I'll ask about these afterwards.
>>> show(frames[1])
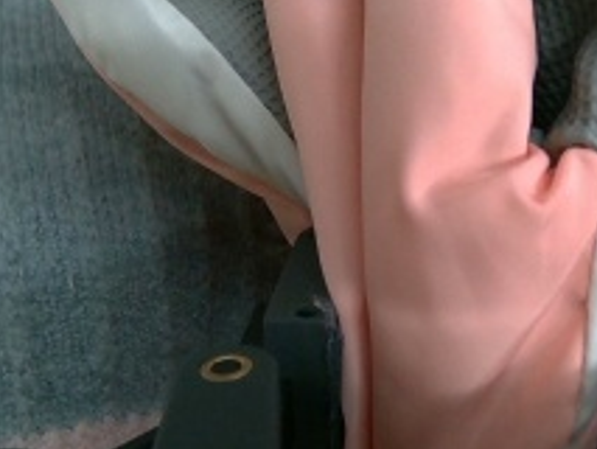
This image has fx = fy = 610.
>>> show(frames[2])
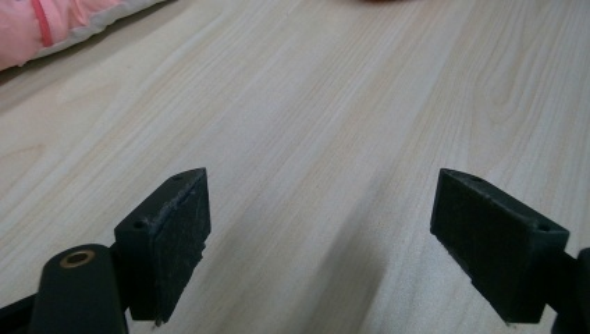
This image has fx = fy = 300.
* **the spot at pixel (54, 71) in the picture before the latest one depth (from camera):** 6.1in
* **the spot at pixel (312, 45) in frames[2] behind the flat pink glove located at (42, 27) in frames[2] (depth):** 1.6in
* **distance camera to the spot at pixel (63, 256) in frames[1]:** 6.0in
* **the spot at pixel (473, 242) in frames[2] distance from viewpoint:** 3.1in
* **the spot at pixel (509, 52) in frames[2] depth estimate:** 7.3in
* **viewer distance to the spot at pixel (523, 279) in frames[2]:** 2.5in
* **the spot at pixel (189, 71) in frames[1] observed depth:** 3.5in
